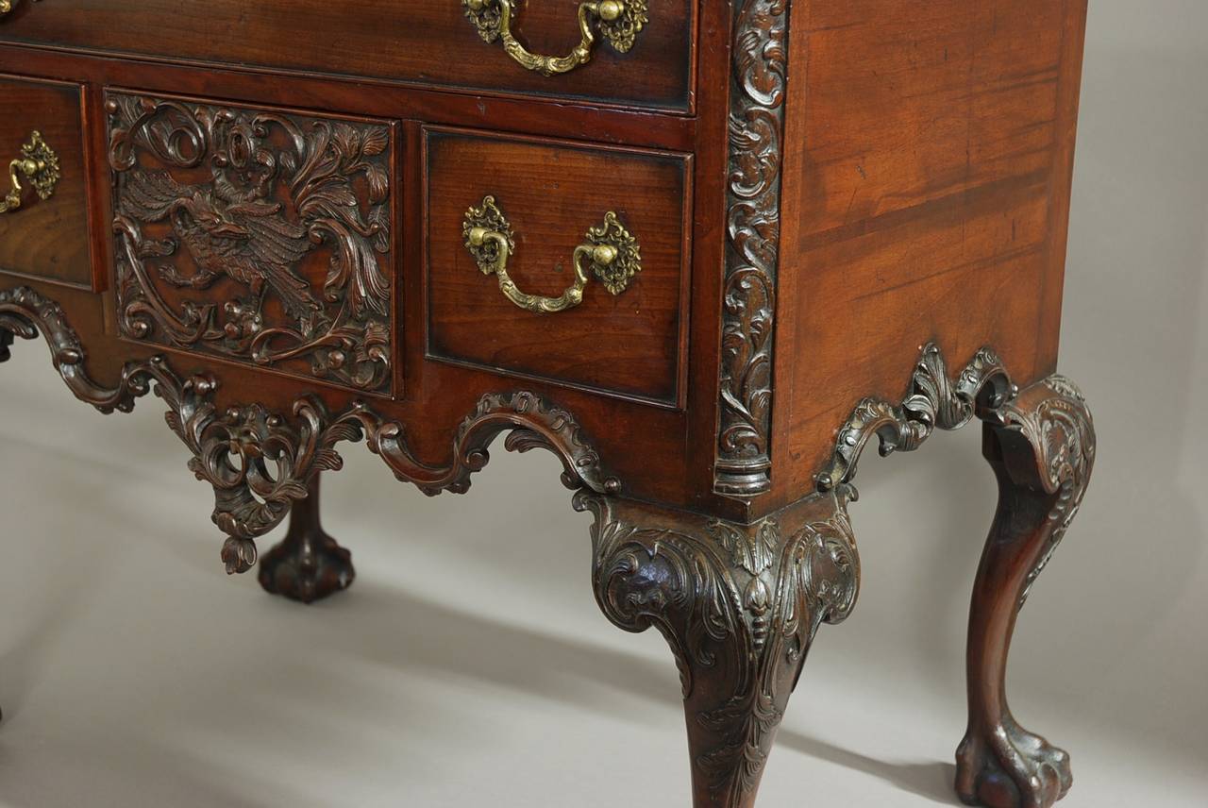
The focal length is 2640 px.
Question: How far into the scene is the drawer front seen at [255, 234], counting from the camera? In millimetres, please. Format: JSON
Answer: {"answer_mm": 2055}

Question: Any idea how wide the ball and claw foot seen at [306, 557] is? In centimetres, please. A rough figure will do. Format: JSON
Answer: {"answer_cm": 9}

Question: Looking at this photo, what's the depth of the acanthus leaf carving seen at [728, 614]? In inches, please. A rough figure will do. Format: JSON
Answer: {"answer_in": 74}

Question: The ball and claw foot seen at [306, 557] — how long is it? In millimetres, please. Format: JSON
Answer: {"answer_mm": 136}

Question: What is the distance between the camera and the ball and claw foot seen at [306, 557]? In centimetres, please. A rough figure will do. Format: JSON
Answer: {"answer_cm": 282}

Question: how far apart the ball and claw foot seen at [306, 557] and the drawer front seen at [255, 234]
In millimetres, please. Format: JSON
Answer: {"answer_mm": 821}

